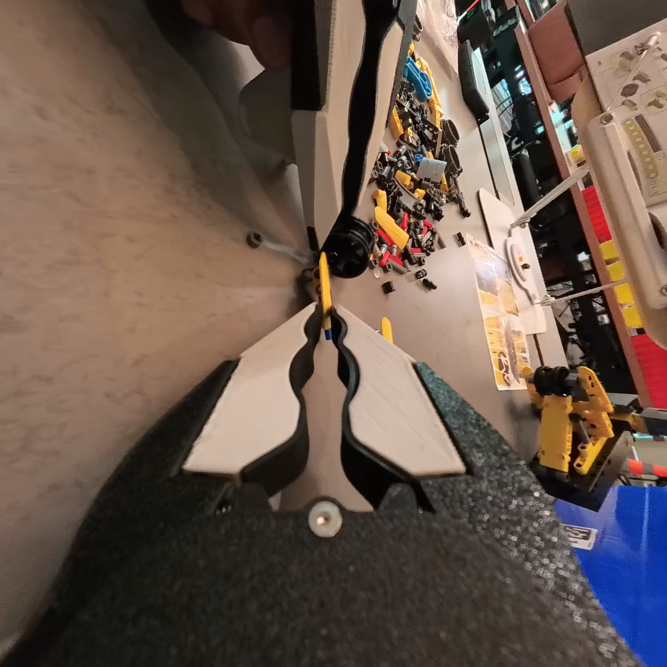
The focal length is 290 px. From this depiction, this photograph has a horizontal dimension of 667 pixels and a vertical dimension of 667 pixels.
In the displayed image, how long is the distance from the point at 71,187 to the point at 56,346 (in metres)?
0.059

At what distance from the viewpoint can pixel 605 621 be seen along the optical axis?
44 mm

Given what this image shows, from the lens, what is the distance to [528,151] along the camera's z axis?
5.231ft

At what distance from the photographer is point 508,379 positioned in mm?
340

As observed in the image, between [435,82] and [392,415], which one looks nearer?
[392,415]

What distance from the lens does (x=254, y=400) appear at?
0.265ft

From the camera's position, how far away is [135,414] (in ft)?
0.332

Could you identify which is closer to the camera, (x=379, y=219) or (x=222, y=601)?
(x=222, y=601)

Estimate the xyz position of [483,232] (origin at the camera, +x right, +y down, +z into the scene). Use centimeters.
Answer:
(20.8, -13.9, 40.7)

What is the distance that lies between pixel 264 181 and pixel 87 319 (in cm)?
11.4

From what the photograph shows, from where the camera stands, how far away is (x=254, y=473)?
2.53 inches

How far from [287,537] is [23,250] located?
0.118 metres

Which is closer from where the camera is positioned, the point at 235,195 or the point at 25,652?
the point at 25,652

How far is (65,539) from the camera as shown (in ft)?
0.273

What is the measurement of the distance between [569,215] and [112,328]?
2.038 m

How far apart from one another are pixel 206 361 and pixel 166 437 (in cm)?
5.4

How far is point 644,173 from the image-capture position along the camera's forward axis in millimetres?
296

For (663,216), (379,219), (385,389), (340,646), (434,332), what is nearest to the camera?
(340,646)

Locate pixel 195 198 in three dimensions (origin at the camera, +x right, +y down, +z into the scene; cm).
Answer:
(-6.5, -6.2, 13.5)

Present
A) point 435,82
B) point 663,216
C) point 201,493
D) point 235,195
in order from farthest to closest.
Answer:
point 435,82 → point 663,216 → point 235,195 → point 201,493

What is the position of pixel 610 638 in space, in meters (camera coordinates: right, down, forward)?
(0.040, 0.045, 0.043)

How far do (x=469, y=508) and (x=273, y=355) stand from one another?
6.8cm

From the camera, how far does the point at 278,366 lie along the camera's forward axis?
0.093 metres
